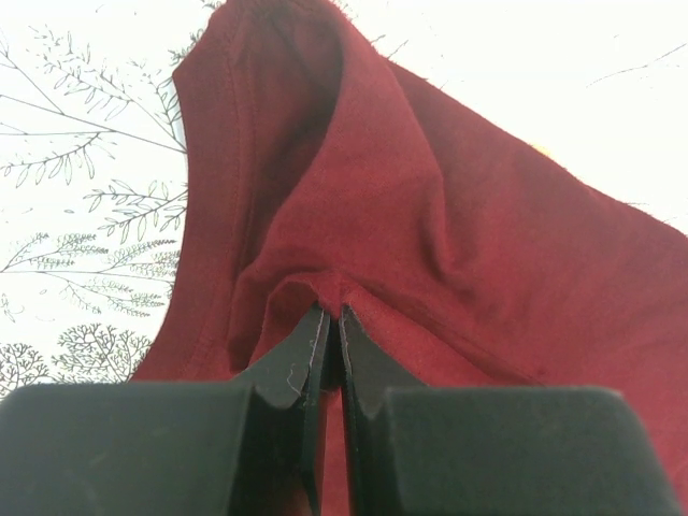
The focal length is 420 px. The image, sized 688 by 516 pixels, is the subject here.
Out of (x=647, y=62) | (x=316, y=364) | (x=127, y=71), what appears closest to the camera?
(x=316, y=364)

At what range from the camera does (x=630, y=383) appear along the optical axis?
0.941 ft

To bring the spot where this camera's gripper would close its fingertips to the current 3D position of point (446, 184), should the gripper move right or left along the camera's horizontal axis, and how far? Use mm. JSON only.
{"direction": "right", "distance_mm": 48}

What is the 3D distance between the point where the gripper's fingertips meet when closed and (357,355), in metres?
0.055

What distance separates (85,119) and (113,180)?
21 millimetres

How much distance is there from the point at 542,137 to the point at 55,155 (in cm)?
19.5

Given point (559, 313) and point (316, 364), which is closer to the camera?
point (316, 364)

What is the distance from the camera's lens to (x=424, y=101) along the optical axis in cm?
16.3

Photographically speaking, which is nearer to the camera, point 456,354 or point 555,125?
point 555,125

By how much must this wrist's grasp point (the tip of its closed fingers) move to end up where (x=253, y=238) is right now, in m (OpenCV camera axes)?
(-0.031, -0.027, 0.018)

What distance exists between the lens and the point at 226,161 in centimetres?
15.4

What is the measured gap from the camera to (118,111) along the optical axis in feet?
0.466

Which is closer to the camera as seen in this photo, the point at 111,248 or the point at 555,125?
the point at 111,248

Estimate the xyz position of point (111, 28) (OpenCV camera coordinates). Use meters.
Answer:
(-0.071, -0.074, 0.132)

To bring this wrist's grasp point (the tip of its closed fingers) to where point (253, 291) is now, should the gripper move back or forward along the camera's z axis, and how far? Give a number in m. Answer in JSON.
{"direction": "forward", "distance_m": 0.020}

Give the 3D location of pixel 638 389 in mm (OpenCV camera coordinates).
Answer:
(213, 90, 293)

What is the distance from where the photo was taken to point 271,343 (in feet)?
0.593

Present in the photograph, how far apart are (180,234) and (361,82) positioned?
0.089 meters

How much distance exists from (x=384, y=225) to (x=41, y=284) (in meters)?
0.135

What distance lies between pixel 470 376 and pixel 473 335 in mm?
31

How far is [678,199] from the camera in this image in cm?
22.5

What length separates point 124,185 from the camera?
15.2cm

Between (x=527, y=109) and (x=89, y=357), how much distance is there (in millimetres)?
214

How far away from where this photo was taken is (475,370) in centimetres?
23.9

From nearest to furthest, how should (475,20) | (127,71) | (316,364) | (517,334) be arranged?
(316,364)
(127,71)
(475,20)
(517,334)

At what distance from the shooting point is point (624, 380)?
11.12 inches

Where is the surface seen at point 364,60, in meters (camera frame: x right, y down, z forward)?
(0.010, -0.066, 0.137)
